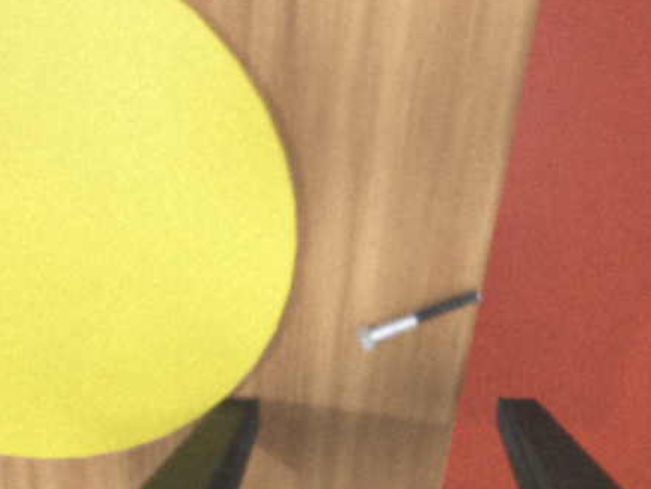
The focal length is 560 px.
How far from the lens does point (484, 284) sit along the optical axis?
0.813m

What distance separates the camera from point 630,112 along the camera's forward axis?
2.409 ft

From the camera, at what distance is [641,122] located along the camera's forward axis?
0.738 m

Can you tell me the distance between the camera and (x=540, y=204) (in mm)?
775

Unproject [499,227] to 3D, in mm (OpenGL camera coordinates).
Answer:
(252, 24, -786)

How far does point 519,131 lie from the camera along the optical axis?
74.5 cm

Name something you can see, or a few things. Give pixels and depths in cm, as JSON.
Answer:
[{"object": "bolt", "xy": [413, 319], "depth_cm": 11.4}, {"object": "coaster", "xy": [40, 188], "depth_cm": 10.6}]

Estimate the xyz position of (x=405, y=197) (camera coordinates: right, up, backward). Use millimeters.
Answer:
(16, 9, -110)

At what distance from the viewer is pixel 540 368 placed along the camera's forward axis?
0.856 m

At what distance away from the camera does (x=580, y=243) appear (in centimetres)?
79.2

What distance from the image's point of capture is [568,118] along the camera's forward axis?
73.8 cm
